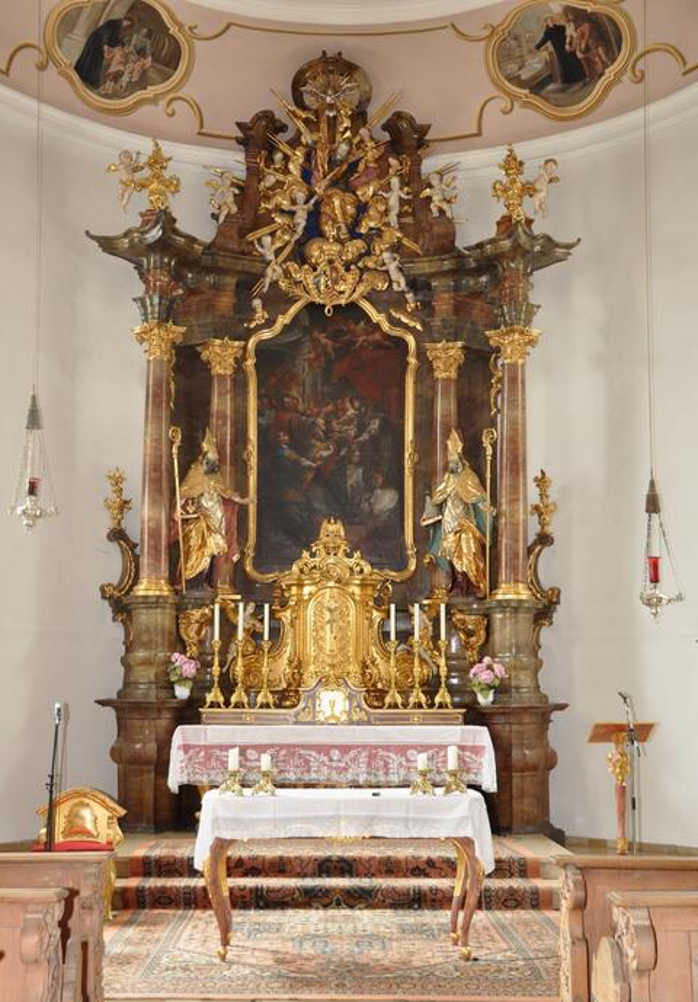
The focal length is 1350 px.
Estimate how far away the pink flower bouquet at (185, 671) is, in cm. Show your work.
Opposite edges: (178, 652), (178, 685)
Real span ≈ 30.4 cm
Apparent span = 685 − 652 = 33 px
Distance = focal length × real span ÷ apparent span = 1350 × 30.4 ÷ 33 = 1243.6 cm
